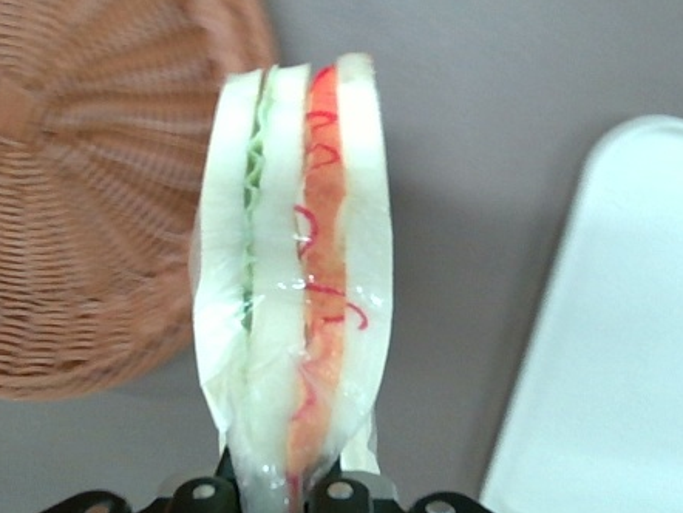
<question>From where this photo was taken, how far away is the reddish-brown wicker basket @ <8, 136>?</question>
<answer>317mm</answer>
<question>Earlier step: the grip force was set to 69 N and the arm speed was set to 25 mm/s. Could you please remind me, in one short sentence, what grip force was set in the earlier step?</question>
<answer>The grip force was set to 69 N.</answer>
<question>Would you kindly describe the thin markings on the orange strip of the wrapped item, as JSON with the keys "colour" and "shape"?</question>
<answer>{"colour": "red", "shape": "curved"}</answer>
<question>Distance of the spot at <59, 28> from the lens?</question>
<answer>298mm</answer>
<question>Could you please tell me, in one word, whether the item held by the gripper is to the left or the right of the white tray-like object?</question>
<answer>Left</answer>
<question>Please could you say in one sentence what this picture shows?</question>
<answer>A black gripper holds a clear-wrapped sandwich over a grey surface, with a round brown wicker basket and a white tray-like object on either side.</answer>
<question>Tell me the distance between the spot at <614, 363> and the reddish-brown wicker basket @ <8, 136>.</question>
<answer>357mm</answer>
